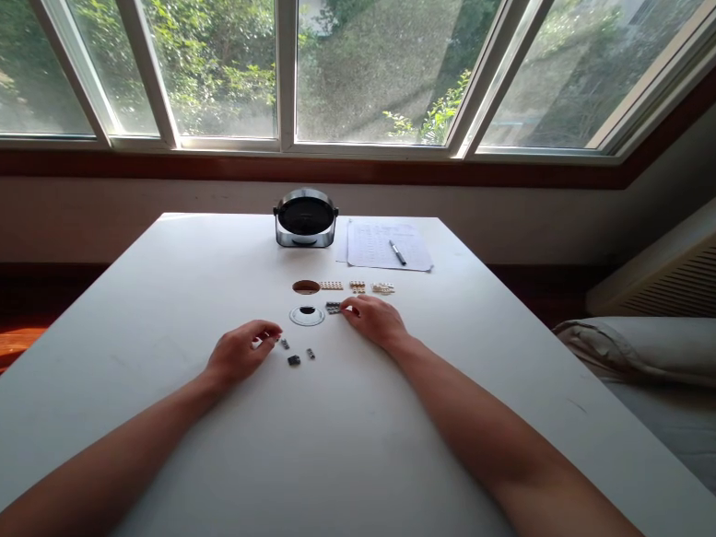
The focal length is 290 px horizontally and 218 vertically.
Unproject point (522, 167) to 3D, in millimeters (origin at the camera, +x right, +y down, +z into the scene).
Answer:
(757, -635, 1578)

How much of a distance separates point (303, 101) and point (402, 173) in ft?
2.32

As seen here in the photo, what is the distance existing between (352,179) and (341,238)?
3.229ft

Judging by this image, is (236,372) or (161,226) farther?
(161,226)

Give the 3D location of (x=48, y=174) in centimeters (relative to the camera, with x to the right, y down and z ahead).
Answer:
(-142.1, -58.1, 111.6)

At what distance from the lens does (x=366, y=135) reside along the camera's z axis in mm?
1239

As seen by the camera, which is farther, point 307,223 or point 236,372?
point 307,223

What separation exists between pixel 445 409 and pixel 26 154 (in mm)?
1887

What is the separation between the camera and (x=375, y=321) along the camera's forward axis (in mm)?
482

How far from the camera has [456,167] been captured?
1587 mm

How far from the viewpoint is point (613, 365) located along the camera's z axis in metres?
1.03

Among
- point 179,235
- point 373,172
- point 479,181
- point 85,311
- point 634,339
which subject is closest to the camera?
point 85,311

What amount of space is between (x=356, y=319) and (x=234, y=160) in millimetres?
1224

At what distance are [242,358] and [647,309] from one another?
2.14 metres

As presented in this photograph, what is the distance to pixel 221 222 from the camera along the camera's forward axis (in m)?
0.85

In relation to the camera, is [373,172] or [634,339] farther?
[373,172]

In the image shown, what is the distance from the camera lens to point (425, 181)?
174.6cm

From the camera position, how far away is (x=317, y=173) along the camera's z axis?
4.906 ft

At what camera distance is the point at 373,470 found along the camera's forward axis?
0.33 m

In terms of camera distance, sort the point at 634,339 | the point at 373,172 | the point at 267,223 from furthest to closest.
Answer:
1. the point at 373,172
2. the point at 634,339
3. the point at 267,223

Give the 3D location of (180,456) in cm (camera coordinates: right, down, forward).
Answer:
(-20.7, 29.4, 29.1)

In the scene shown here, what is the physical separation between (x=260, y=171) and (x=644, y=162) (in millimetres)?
1796

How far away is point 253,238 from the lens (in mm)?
799
